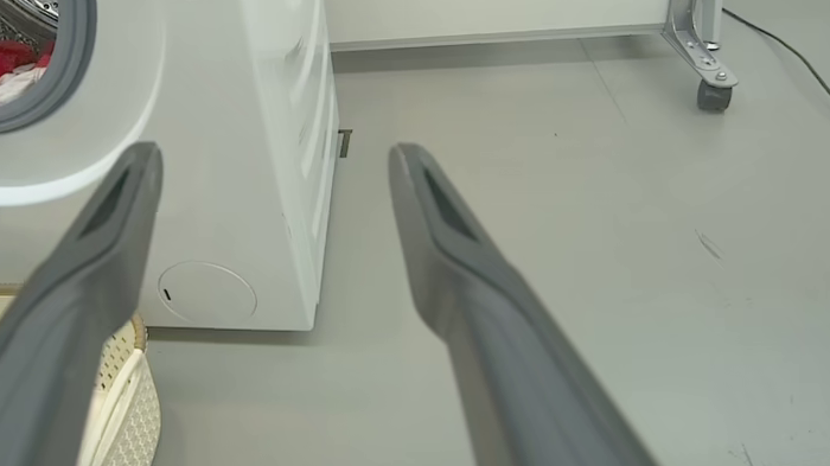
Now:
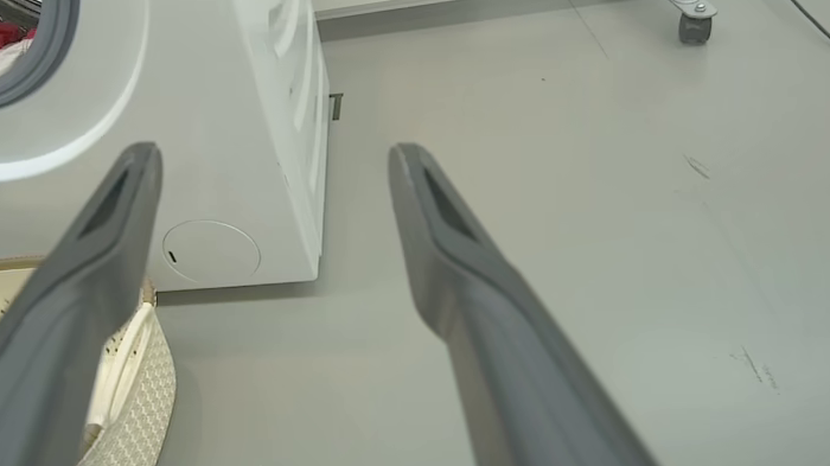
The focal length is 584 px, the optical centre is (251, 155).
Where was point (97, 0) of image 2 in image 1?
[113, 39]
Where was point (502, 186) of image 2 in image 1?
[507, 244]
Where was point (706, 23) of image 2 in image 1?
[726, 92]
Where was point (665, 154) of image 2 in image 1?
[676, 227]
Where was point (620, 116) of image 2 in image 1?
[633, 182]
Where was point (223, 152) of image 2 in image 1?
[228, 196]
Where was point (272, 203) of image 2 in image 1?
[273, 250]
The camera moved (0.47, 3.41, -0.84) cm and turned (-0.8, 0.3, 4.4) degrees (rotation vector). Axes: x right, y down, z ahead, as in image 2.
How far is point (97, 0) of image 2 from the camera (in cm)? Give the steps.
In image 1: (113, 39)
Lens distortion: small
Without the rotation = (113, 39) rotated by (0.8, -0.3, -4.4) degrees = (101, 41)
Parallax in y = 41 − 0 = 41 px
Pixels from centre = 41 − 155 = -114 px
Depth = (focal length × move down − pixels from centre × move ahead) / parallax = (584 × 3.41 − (-114) × (-0.84)) / 41 = (1991.44 − 95.76) / 41 = 1895.68 / 41 = 46.2 cm
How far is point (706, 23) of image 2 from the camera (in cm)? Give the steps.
In image 1: (726, 92)
Lens distortion: too large to triangulate
Depth by eye ≈ 72.6 cm
